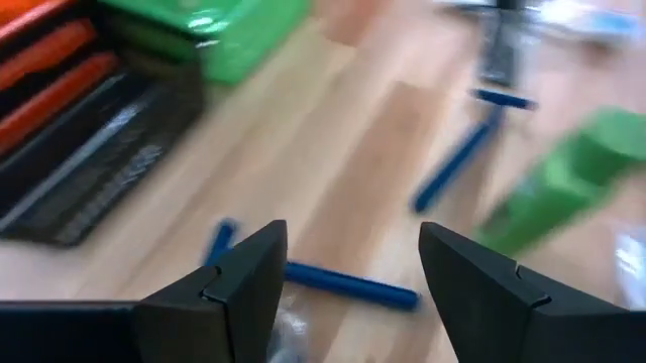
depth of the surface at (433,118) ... 9.4 inches
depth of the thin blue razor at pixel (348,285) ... 6.7 inches
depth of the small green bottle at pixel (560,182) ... 4.7 inches
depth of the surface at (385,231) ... 7.6 inches
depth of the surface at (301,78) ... 10.3 inches
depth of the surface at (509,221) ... 5.8 inches
